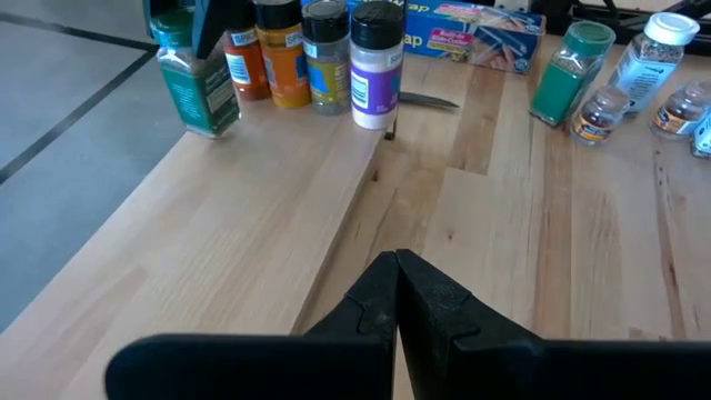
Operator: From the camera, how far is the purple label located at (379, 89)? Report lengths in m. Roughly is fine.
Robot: about 0.33 metres
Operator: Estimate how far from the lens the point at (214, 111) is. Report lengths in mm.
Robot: about 323 millimetres
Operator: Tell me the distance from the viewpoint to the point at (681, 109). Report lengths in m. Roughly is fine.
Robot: about 0.39 metres
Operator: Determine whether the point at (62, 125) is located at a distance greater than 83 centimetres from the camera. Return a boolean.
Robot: true
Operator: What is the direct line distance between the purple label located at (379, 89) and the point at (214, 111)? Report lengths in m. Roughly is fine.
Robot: about 0.15 metres
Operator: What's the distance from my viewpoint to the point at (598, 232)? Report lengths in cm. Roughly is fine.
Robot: about 34 centimetres
